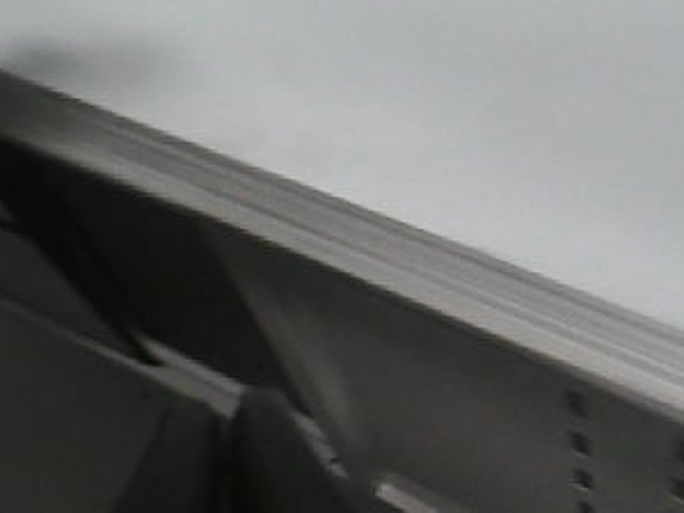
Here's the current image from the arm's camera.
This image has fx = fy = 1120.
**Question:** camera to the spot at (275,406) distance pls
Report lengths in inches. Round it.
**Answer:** The spot at (275,406) sits about 4 in away.

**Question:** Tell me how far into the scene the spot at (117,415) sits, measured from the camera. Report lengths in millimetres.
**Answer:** It's roughly 1240 mm from the lens.

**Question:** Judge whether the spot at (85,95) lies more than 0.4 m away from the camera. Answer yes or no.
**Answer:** no

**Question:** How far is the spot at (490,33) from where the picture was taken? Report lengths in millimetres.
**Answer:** Estimated at 256 mm.

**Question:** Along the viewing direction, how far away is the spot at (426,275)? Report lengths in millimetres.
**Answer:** It's about 273 mm away.

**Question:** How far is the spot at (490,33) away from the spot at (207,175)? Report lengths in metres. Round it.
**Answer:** I get 0.08 m.

